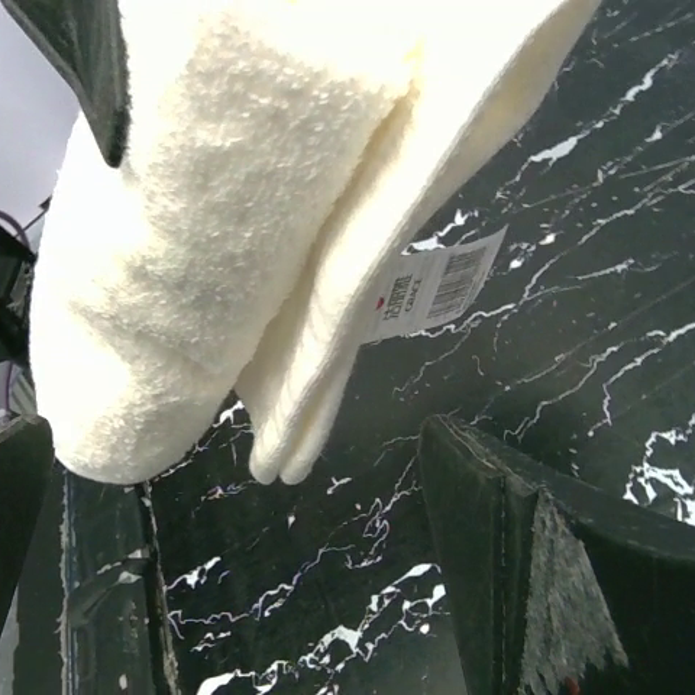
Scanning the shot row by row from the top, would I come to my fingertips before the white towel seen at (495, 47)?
No.

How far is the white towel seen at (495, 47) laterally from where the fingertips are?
The sideways correction needed to align the end effector with the white towel seen at (495, 47) is 39 mm right.

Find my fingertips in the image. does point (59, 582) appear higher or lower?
Point (59, 582) is lower in the image.

